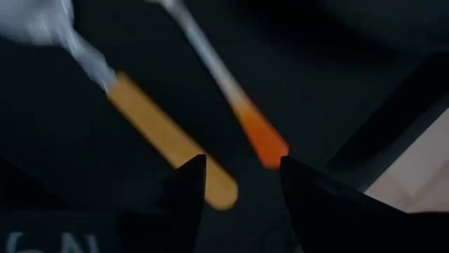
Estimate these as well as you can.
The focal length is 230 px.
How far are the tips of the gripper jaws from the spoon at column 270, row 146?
3 centimetres

